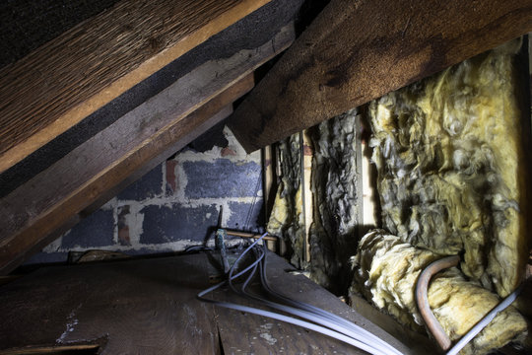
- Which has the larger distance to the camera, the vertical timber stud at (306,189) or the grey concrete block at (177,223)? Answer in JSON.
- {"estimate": "grey concrete block"}
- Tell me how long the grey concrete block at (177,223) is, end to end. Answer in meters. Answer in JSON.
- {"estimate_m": 0.41}
